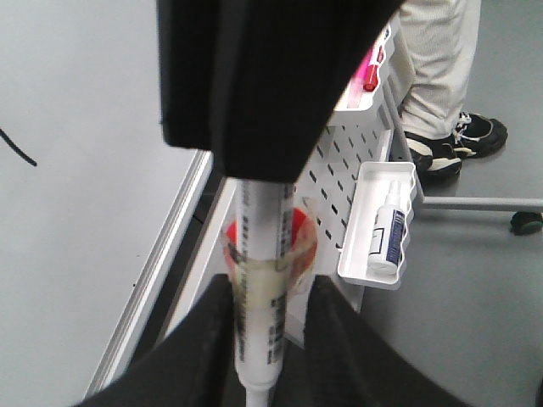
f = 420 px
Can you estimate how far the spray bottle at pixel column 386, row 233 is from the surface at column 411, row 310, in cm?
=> 50.0 cm
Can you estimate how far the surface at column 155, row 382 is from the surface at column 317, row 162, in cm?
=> 48.8 cm
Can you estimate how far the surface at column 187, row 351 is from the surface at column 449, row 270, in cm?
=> 104.8 cm
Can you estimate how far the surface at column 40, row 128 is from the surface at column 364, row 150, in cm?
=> 55.9 cm
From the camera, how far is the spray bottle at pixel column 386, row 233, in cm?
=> 58.4 cm
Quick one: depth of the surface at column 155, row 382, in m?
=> 0.066 m
